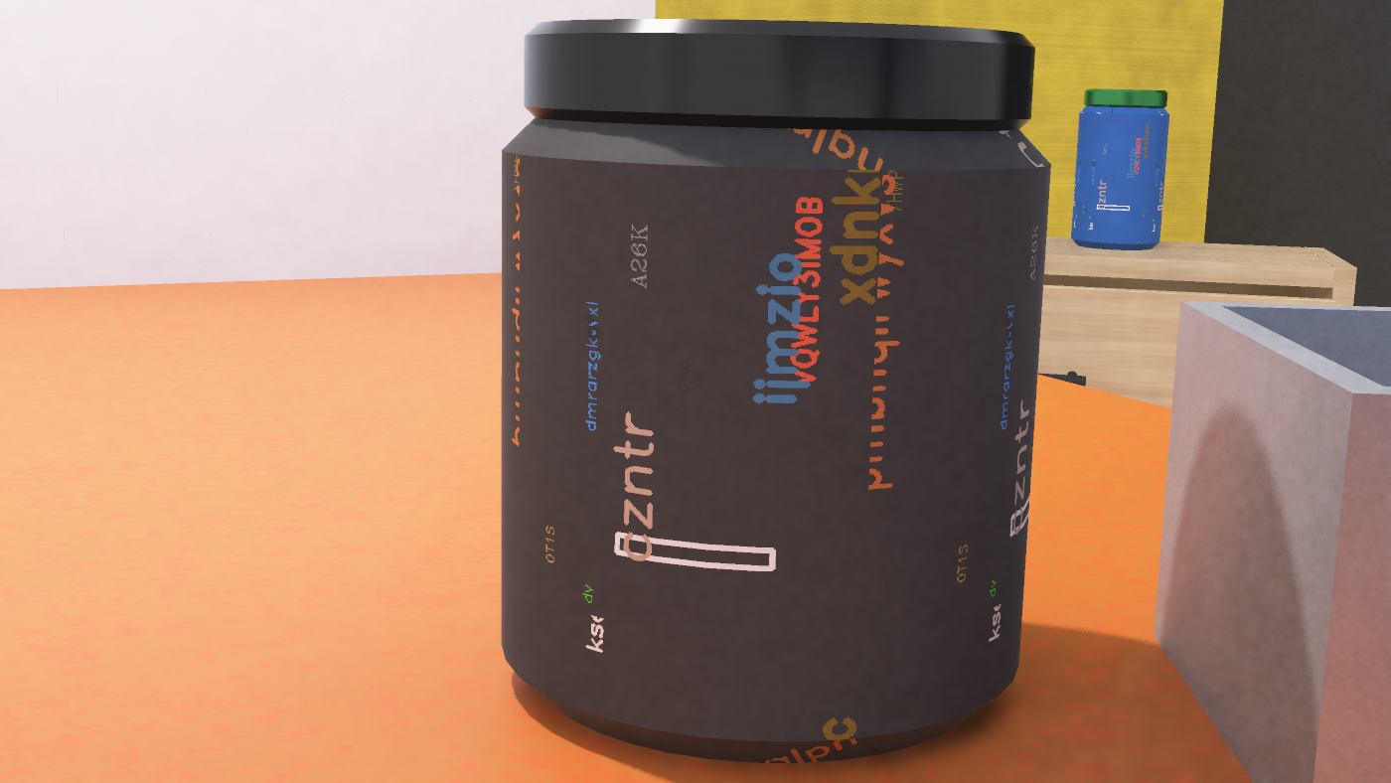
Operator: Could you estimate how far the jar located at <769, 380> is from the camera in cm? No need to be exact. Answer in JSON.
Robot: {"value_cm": 22}
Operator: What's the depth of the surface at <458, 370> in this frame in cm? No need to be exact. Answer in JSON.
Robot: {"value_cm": 57}
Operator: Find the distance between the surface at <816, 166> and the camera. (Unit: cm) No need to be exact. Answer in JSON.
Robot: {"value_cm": 22}
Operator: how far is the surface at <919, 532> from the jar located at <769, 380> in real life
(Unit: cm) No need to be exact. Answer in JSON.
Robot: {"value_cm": 3}
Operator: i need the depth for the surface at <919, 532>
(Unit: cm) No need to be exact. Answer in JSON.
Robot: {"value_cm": 23}
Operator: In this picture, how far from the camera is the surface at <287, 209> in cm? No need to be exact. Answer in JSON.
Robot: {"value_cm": 80}
